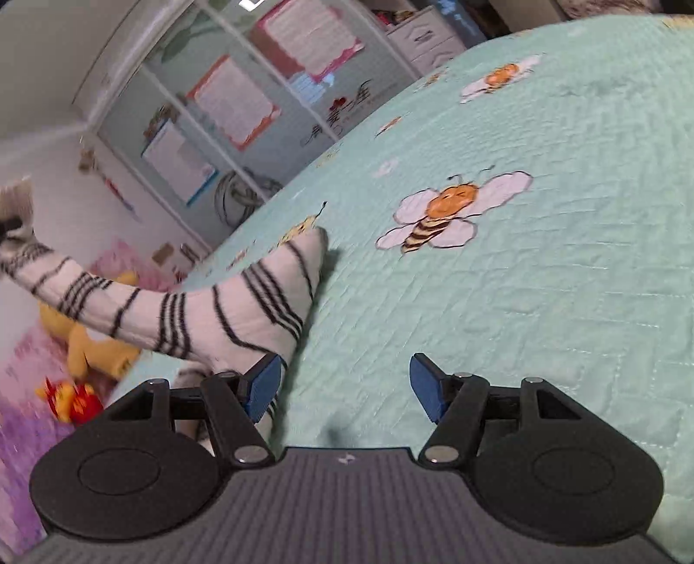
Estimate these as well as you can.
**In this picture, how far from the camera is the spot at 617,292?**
10.3 centimetres

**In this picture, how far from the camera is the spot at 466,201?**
24.6 centimetres

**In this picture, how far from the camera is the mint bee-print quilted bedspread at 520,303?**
14.2 centimetres

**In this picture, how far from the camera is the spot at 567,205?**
15.9 centimetres

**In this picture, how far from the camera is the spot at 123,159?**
203.3 centimetres

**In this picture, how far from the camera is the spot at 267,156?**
210.0 centimetres

